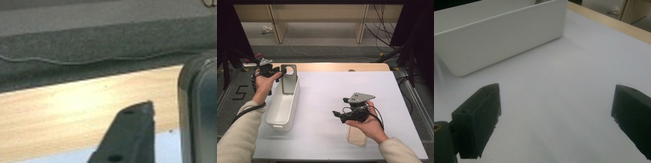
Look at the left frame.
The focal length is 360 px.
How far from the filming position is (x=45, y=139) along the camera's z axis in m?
0.312

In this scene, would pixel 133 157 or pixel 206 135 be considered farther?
pixel 206 135

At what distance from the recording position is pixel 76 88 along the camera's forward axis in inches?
14.13

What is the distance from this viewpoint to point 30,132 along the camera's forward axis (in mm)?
319

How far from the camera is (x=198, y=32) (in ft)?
5.146

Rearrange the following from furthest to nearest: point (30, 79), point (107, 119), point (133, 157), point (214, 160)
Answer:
point (30, 79) → point (107, 119) → point (214, 160) → point (133, 157)

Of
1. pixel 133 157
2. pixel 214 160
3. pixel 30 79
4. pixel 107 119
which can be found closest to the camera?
pixel 133 157

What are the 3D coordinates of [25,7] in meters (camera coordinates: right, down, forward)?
(-0.364, -0.336, 1.799)

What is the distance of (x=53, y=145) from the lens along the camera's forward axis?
0.305 m

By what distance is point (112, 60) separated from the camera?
1.466 metres

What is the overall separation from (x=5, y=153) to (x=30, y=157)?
0.020 metres

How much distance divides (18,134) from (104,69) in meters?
1.121

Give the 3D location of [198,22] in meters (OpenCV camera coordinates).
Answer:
(0.412, -0.276, 1.628)

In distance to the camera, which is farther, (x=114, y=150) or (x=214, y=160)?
(x=214, y=160)

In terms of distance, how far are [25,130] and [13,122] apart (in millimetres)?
15

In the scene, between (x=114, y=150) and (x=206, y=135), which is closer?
(x=114, y=150)

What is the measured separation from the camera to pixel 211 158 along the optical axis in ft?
0.327

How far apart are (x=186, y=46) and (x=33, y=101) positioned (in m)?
1.221

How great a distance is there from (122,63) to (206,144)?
1.345m

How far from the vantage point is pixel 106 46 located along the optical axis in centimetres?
152.8

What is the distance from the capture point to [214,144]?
0.337 ft

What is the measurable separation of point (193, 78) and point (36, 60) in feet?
4.738

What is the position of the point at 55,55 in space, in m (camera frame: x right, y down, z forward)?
(-0.200, -0.101, 1.515)
